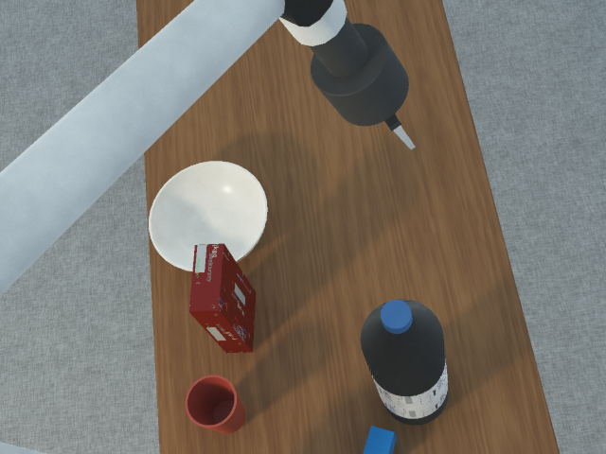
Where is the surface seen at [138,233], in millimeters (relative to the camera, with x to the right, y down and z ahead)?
(-452, 17, 2327)

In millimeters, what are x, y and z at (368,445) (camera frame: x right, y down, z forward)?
(82, 272, 1050)

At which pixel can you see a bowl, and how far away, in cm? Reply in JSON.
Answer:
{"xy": [207, 212], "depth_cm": 126.8}

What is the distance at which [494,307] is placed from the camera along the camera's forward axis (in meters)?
1.13

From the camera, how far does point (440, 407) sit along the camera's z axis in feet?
3.48

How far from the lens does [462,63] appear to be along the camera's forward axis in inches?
93.39

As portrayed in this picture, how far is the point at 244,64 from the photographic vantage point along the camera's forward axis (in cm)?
137.7

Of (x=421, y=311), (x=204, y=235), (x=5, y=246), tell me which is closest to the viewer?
(x=5, y=246)

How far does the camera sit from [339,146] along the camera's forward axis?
4.201ft

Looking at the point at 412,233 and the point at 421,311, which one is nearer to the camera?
the point at 421,311

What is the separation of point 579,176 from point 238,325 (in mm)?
1358

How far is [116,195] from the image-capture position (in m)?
2.39

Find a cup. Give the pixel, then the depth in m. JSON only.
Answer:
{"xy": [215, 405], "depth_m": 1.135}

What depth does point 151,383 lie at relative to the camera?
7.010ft

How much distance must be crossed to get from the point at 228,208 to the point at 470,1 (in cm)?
147.4

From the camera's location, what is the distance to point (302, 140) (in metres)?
1.30

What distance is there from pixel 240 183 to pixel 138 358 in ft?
3.47

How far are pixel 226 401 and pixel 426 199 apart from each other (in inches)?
15.79

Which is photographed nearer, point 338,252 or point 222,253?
point 222,253
